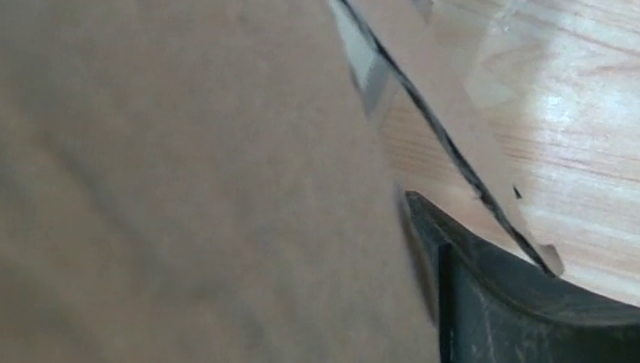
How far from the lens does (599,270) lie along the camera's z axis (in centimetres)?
18.4

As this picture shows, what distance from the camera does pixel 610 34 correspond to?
16.5 cm

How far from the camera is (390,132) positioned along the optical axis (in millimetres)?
188

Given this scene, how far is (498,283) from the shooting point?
8.4 cm

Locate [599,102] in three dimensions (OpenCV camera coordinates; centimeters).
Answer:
(8.3, -2.4, 17.1)

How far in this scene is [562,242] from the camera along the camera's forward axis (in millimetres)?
184

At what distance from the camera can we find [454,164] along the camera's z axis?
0.186 m

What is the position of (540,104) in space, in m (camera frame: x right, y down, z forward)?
(0.067, -0.024, 0.175)

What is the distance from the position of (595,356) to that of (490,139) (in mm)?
138

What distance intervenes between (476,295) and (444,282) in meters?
0.015

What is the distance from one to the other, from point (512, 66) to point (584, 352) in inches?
5.41

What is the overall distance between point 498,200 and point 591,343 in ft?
0.462

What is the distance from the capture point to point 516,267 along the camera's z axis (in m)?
0.093

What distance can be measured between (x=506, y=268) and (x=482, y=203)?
98 millimetres

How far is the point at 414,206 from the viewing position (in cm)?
12.5

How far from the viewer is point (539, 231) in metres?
0.185

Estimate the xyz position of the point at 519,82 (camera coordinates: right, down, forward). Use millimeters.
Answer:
(61, -31, 175)
